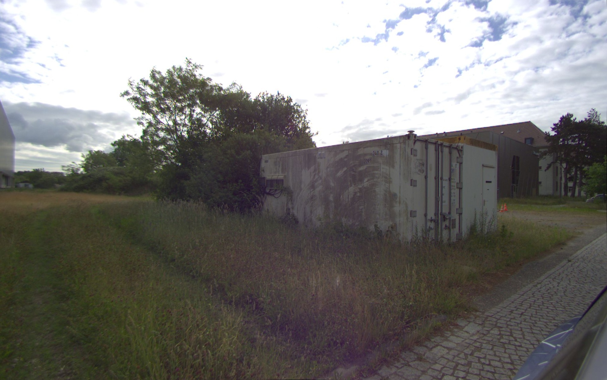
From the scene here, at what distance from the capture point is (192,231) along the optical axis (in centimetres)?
736

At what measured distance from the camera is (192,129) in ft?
44.8

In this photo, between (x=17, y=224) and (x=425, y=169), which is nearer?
(x=425, y=169)

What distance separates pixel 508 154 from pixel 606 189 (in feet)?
51.9

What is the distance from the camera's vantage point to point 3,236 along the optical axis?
638 cm

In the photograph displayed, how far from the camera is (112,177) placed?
42.9 metres

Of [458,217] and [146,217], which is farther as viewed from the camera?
[146,217]

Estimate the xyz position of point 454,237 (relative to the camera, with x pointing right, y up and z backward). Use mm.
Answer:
(3798, -1212, -7676)

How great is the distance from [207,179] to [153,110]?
8017mm

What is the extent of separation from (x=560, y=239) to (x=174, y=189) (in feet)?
45.1

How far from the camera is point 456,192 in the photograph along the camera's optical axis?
26.0ft

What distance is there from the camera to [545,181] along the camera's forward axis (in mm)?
72188

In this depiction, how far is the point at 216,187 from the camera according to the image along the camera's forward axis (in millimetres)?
10449

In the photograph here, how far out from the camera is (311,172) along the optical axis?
912 centimetres

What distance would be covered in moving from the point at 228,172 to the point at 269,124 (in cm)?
586

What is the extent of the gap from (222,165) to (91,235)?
5075 millimetres

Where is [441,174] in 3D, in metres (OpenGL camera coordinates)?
(3.36, 0.28, -7.44)

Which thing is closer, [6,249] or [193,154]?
[6,249]

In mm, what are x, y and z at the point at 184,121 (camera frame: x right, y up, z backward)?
(-6076, 3298, -16530)

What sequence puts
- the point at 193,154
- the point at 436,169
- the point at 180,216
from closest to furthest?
the point at 436,169 → the point at 180,216 → the point at 193,154

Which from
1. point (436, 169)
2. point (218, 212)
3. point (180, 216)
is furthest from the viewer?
point (218, 212)

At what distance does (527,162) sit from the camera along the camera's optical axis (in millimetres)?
56827

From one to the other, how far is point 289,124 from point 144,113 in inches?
292
